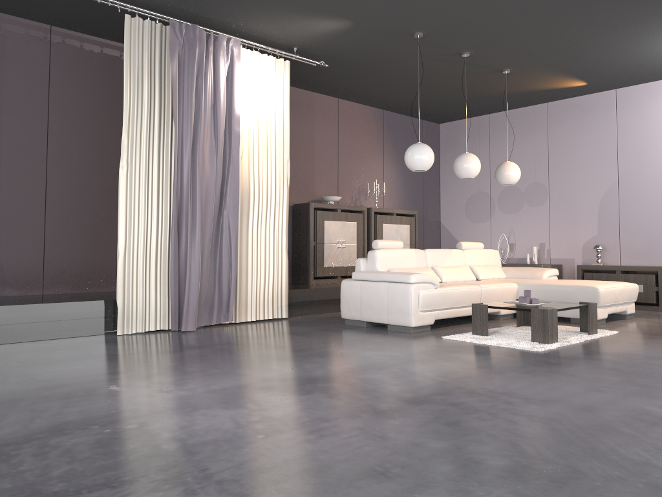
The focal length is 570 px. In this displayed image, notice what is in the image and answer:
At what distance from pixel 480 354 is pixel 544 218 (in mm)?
5152

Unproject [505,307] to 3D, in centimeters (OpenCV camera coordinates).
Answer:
(145, 73, 477)

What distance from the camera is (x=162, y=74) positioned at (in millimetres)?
5347

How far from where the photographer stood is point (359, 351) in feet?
13.8

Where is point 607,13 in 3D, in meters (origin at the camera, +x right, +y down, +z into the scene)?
(2.63, -1.97, 5.45)

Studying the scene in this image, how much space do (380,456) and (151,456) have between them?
81 centimetres

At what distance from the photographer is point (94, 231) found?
6.00m

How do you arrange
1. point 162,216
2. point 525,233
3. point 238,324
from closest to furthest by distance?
point 162,216, point 238,324, point 525,233

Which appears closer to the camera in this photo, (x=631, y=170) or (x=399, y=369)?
(x=399, y=369)

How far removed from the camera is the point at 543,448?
7.00 feet

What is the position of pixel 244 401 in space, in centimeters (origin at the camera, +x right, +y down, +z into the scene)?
(-42, 88, 279)

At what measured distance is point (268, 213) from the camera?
6108mm

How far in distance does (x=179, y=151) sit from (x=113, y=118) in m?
1.36

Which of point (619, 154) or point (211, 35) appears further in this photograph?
point (619, 154)

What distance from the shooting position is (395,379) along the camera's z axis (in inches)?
129

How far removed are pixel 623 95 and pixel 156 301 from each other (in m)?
6.70

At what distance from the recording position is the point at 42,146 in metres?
5.68

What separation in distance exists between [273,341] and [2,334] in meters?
2.12

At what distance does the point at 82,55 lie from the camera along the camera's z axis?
598 cm

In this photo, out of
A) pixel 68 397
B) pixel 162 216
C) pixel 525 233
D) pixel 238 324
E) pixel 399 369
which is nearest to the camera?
pixel 68 397

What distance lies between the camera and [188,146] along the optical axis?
5.32 meters

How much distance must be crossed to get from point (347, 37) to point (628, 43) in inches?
120

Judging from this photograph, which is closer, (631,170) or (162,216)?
(162,216)
